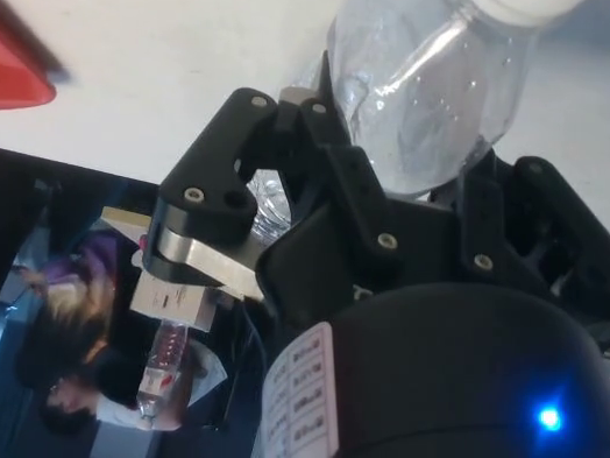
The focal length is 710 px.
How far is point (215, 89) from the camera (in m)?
0.40
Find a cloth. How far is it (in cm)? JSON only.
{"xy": [110, 411], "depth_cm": 284.5}
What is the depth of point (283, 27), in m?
0.31
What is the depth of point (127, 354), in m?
2.76
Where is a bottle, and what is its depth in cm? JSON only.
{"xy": [169, 344], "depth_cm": 152.0}
